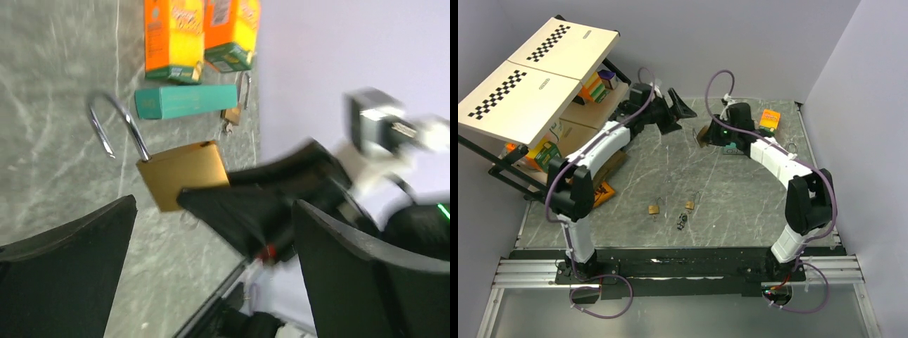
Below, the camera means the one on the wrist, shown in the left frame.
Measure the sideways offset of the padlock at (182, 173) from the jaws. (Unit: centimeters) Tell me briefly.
For the padlock at (182, 173): 2.6cm to the left.
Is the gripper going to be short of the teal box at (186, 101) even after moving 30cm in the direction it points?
No.
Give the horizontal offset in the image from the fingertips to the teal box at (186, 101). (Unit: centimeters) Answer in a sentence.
That's 5.0cm to the left.
